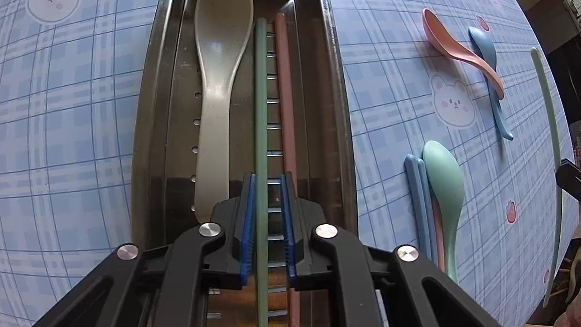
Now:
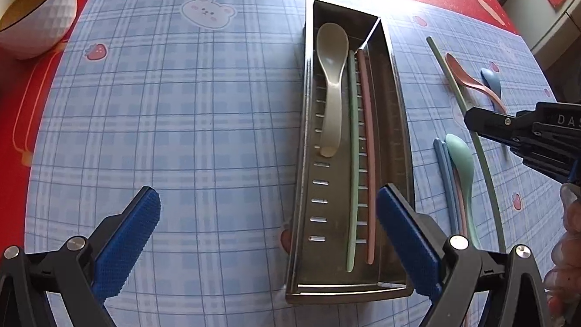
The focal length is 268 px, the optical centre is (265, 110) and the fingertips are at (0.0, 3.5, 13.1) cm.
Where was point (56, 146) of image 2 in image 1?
out of view
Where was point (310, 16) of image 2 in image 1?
out of view
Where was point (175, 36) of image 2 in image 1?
[14, 47]
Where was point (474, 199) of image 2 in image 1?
[459, 232]
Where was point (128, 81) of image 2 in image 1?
out of view
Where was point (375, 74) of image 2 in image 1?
[305, 54]
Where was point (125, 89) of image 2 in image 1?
out of view
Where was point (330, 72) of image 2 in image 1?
[213, 68]
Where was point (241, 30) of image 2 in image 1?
[90, 16]
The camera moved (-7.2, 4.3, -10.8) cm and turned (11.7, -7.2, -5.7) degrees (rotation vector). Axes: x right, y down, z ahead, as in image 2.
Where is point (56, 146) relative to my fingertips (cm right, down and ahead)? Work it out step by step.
In image 1: out of view, so can't triangulate
Depth ≈ 19.2 cm
Right of the camera ≈ -19.4 cm
Down from the camera ≈ 3.4 cm
Offset = (right, down, depth) - fingertips = (-19.4, 3.4, 19.2) - (0.0, 3.5, 13.1) = (-19.4, -0.1, 6.1) cm
Would the fingertips close on that exact spot? no
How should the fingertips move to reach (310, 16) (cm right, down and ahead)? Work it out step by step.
In image 1: out of view, so can't triangulate
Depth ≈ 25.7 cm
Right of the camera ≈ 4.5 cm
Down from the camera ≈ -9.4 cm
Offset = (right, down, depth) - fingertips = (4.5, -9.4, 25.7) - (0.0, 3.5, 13.1) = (4.5, -12.9, 12.6) cm
Would the fingertips close on that exact spot? no
